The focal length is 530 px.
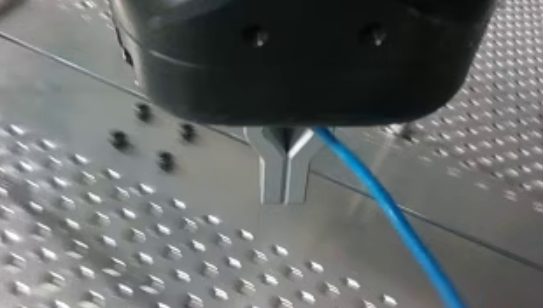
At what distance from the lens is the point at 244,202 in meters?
0.301

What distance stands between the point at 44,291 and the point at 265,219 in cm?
11.9

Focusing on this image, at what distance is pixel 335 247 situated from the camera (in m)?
0.296

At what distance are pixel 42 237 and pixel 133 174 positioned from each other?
0.061 metres

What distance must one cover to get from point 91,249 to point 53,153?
0.068 m

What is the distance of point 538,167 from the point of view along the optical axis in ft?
1.318

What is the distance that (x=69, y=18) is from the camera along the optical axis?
381 millimetres

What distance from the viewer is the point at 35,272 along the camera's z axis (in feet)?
0.782

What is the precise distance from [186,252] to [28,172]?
95 mm

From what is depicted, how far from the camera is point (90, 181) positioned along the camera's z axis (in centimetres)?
28.4

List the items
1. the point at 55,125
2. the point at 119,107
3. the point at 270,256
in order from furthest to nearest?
1. the point at 119,107
2. the point at 55,125
3. the point at 270,256

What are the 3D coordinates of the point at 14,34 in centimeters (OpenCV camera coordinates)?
(-17.3, -8.1, 35.3)

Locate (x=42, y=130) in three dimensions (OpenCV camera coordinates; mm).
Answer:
(-131, -14, 300)

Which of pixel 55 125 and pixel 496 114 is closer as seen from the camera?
pixel 55 125

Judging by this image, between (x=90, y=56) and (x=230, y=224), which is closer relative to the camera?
(x=230, y=224)

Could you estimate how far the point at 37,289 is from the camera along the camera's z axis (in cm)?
23.3

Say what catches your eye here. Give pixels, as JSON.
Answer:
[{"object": "blue cable", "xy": [410, 242]}]

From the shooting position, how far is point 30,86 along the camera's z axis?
0.322 meters
